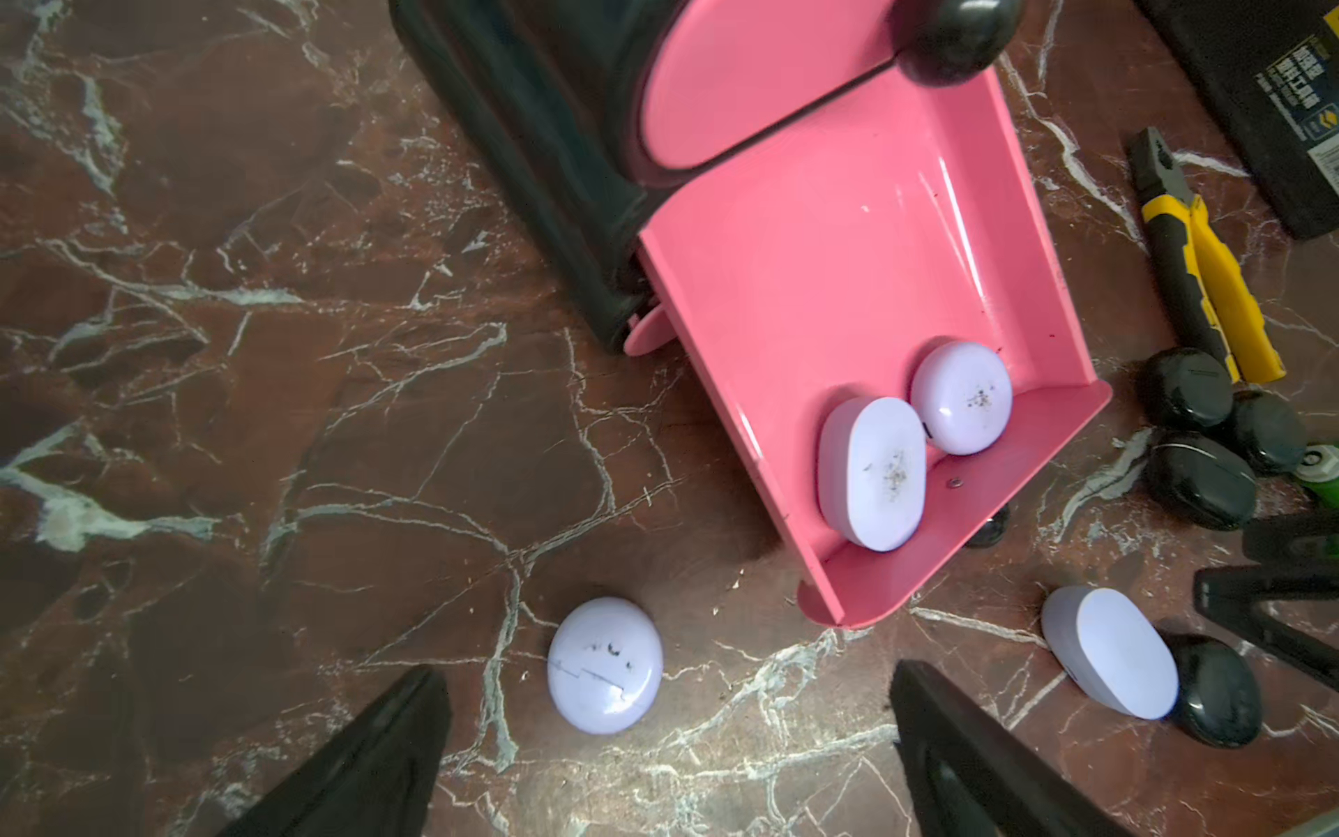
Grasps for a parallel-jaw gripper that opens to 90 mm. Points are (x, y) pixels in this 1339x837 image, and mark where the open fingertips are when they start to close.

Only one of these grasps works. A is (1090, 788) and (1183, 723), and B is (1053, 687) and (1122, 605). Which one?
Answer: B

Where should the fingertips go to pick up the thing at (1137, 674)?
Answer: [[1045, 557], [1130, 740]]

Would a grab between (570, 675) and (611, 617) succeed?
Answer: No

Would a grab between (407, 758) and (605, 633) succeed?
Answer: No

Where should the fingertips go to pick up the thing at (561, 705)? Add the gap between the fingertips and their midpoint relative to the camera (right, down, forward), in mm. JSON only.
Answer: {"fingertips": [[524, 671], [683, 647]], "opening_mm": 70, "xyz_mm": [-28, 102, 210]}

